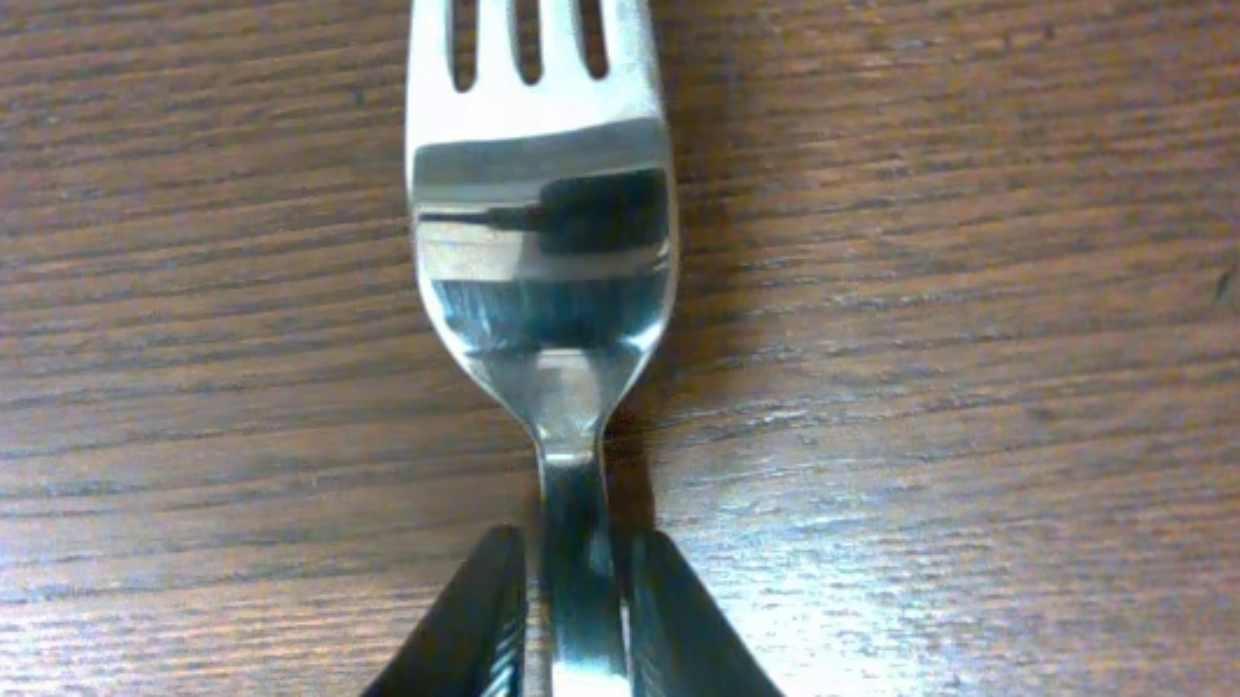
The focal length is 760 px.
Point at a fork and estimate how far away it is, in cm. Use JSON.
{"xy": [539, 157], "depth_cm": 7.9}
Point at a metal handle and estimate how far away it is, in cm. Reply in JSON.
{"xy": [595, 614], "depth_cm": 8.9}
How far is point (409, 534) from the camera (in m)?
0.10
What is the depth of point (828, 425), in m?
0.09
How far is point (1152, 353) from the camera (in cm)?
9.3
